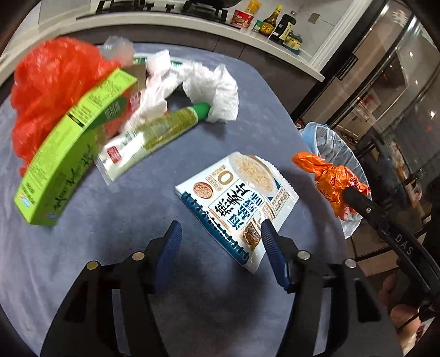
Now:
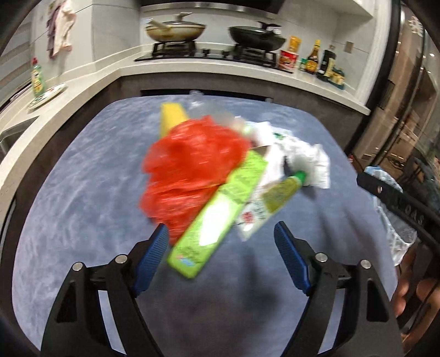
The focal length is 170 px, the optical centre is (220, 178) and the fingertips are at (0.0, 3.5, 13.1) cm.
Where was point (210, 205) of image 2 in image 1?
[53, 132]
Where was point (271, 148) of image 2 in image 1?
[167, 77]
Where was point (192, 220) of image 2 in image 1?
[36, 150]
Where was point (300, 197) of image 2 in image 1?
[200, 135]
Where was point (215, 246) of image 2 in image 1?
[58, 186]
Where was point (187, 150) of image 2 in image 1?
[29, 69]
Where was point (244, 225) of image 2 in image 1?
[109, 163]
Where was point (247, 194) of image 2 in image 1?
[95, 117]
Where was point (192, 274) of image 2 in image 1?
[30, 217]
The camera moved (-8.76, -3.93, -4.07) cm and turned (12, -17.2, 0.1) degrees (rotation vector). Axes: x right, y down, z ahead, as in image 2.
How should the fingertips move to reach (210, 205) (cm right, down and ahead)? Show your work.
Same point in image 1: (53, 132)
Lens distortion: too large to triangulate
Depth by eye ≈ 15.6 cm
Right of the camera = (x - centre x) × depth / focal length = (210 - 220) × 15.6 / 170 = -0.9 cm
Down from the camera = (y - centre y) × depth / focal length = (205 - 178) × 15.6 / 170 = 2.5 cm
From the fingertips = (right, down, depth) - fingertips = (-0.9, 2.5, 15.6) - (0.0, 3.5, 13.1) = (-0.9, -1.0, 2.5) cm
Between the fingers? no
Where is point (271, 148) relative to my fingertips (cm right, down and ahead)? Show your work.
Same point in image 1: (167, 77)
Lens distortion: too large to triangulate
Depth by eye ≈ 23.8 cm
Right of the camera ≈ 7.5 cm
Down from the camera ≈ -4.4 cm
From the fingertips = (right, down, depth) - fingertips = (7.5, -4.4, 23.8) - (0.0, 3.5, 13.1) = (7.5, -7.9, 10.7) cm
Between the fingers? no
